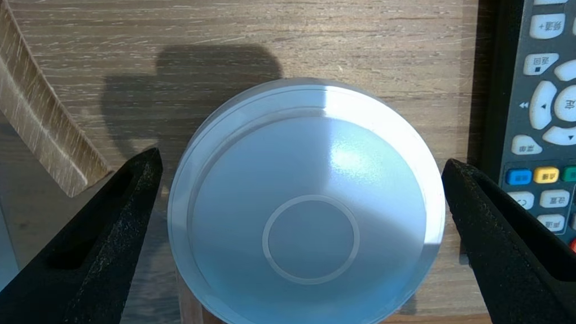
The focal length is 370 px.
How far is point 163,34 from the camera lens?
0.463 feet

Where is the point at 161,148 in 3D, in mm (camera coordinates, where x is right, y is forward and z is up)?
(-53, 151, 5)

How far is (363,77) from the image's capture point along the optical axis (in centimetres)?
14.9

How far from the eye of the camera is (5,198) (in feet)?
2.727

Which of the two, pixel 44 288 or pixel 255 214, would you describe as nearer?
pixel 44 288

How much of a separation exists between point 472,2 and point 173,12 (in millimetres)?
113

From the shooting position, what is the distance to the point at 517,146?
138 mm

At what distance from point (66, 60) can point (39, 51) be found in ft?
0.035

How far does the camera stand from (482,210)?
0.096 meters

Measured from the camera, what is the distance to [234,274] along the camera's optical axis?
0.328ft

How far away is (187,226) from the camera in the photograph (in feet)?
0.320

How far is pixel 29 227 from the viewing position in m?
0.846

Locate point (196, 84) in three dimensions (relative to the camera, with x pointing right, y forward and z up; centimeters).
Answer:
(-3.7, 14.6, 3.1)

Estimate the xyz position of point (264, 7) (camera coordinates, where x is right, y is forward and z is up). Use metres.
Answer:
(-0.009, 0.141, 0.058)

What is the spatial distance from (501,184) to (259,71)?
0.103m

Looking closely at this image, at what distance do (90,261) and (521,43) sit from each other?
0.477 ft

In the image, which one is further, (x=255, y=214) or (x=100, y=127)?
(x=100, y=127)

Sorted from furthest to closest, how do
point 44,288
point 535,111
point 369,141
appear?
point 535,111 > point 369,141 > point 44,288

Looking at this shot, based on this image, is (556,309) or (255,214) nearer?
(556,309)

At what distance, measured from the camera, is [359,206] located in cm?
9.7

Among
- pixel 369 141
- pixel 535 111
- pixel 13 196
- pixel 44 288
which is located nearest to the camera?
pixel 44 288

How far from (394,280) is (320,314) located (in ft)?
0.076

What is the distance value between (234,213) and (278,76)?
0.231ft
